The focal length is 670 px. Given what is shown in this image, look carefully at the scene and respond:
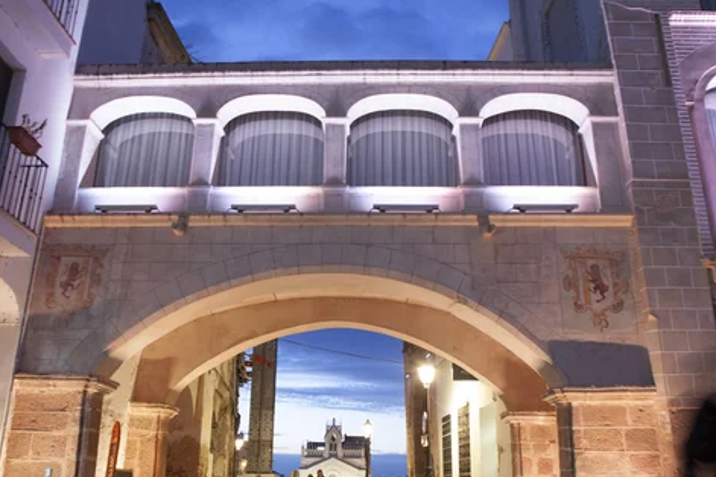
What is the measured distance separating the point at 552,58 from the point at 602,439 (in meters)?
7.77

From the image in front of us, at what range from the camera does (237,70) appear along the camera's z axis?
10028mm

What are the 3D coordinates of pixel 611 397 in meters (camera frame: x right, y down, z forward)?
(3.13, 1.96, 8.25)

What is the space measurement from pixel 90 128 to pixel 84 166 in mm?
591

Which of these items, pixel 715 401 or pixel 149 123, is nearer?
pixel 715 401

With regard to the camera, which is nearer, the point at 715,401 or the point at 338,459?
the point at 715,401

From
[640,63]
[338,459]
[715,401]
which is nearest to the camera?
[715,401]

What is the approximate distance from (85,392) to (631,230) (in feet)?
24.5

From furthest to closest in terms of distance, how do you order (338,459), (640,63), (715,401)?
(338,459)
(640,63)
(715,401)

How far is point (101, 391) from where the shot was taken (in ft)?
28.5

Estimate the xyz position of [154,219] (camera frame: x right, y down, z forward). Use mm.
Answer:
(-2789, -258, 9187)

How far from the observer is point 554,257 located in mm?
9006

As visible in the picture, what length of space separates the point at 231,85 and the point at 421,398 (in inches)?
650

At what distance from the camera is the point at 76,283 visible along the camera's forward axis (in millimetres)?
9014

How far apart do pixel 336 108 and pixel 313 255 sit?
7.72 ft

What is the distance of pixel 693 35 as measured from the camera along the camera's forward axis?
10.1 meters

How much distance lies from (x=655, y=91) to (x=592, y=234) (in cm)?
235

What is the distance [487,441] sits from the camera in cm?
1322

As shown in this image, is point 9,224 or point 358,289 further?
point 358,289

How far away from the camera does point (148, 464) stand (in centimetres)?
1109

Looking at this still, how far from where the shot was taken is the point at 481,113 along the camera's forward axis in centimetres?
986

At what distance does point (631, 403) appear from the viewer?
27.0 ft

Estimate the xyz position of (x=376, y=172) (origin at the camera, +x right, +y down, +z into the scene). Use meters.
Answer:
(0.27, -0.99, 10.12)
